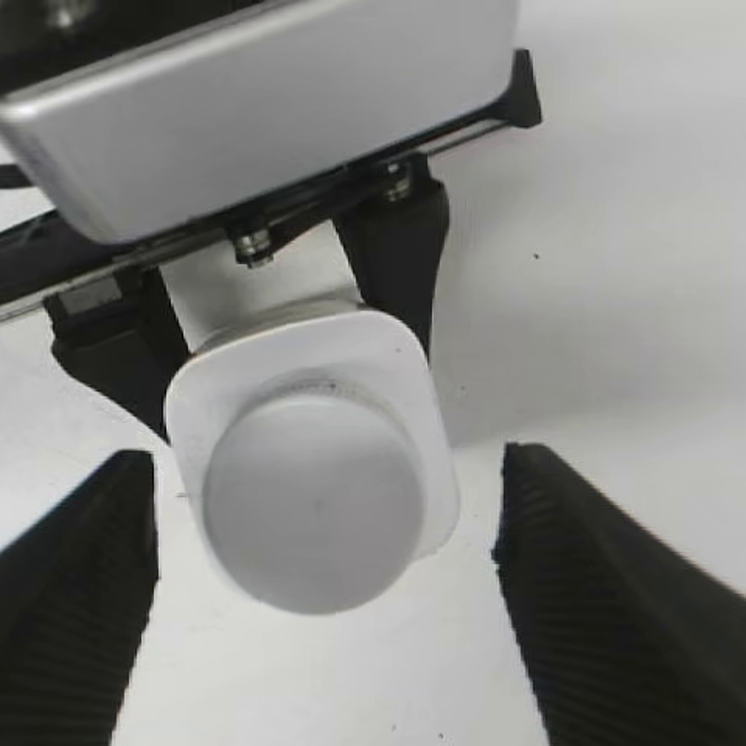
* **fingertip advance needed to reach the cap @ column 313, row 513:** 0.8 centimetres
